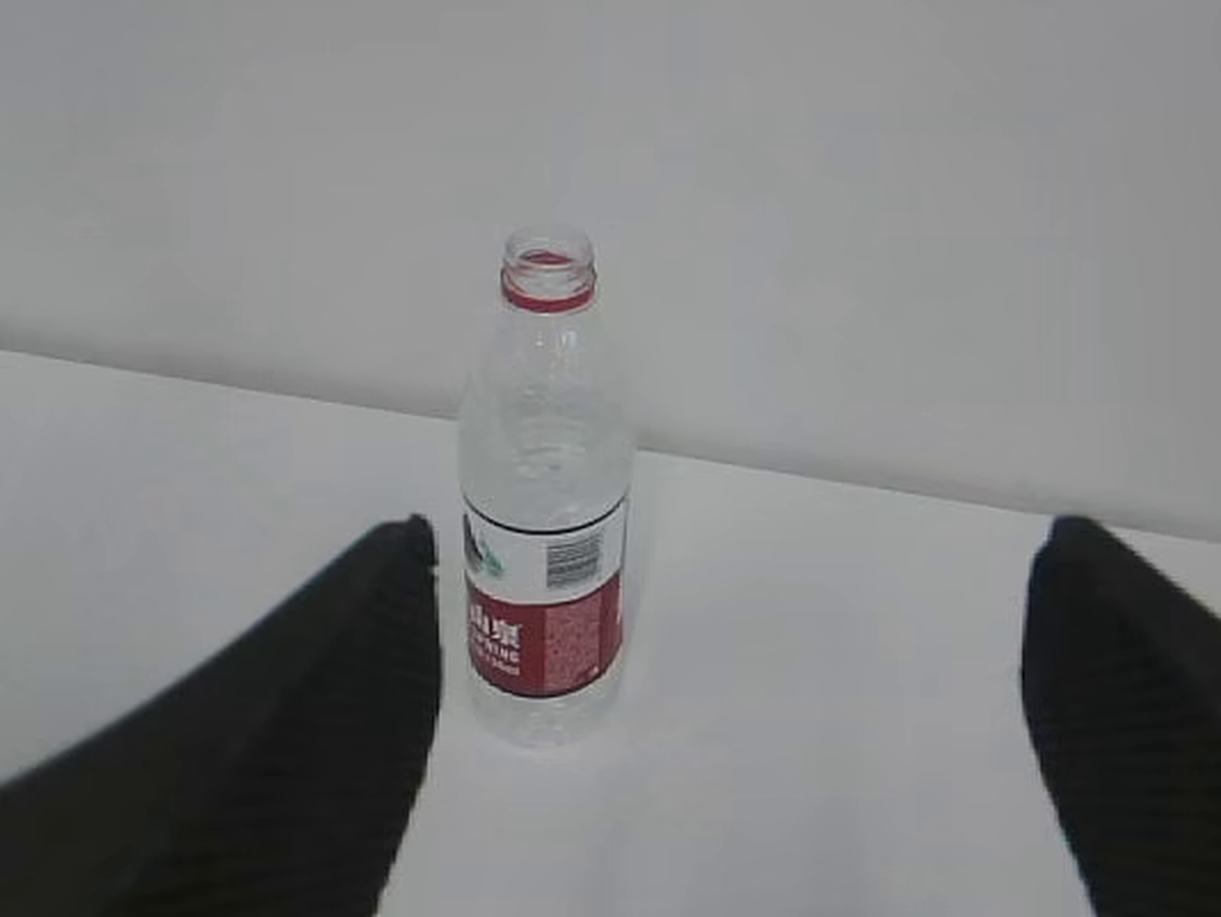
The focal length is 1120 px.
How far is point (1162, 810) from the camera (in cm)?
8.7
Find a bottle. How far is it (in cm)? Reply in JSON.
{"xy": [545, 447], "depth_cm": 38.9}
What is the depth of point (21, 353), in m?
0.649
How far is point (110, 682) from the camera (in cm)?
47.4
